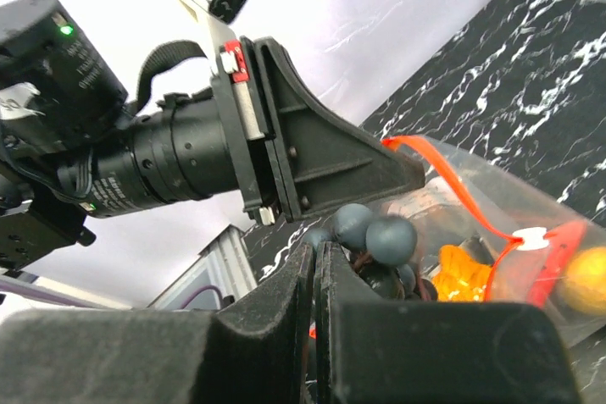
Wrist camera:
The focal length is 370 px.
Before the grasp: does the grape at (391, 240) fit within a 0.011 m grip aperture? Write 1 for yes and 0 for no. 0
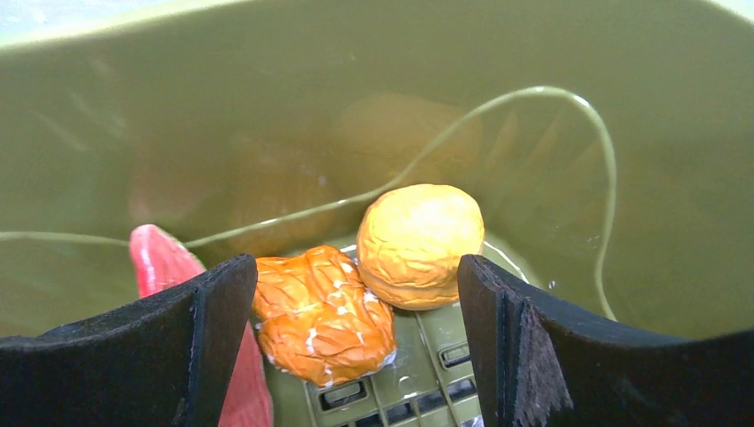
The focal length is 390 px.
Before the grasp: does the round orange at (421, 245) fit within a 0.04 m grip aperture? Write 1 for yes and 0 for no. 0
